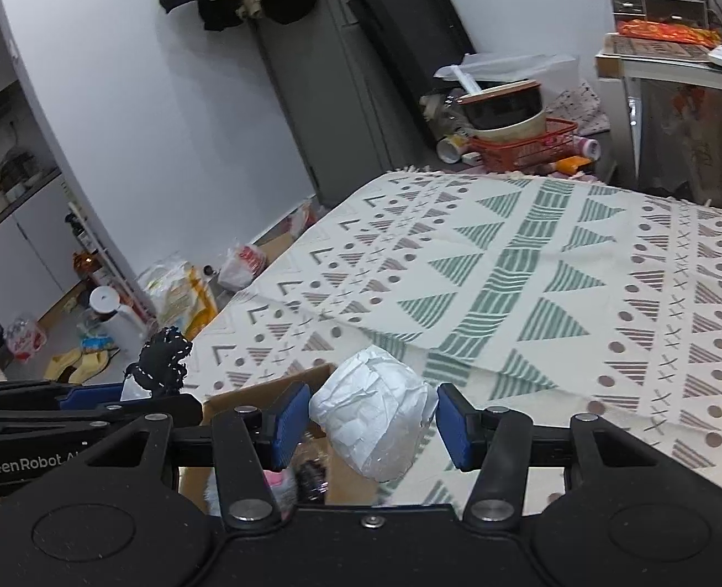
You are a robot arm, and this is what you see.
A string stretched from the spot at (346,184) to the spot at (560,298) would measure 1.44m.
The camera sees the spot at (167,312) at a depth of 1.30m.
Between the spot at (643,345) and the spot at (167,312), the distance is 1.34m.
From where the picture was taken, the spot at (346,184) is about 1.76m away.
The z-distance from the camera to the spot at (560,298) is 0.43m.
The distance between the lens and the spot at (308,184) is 1.87m.
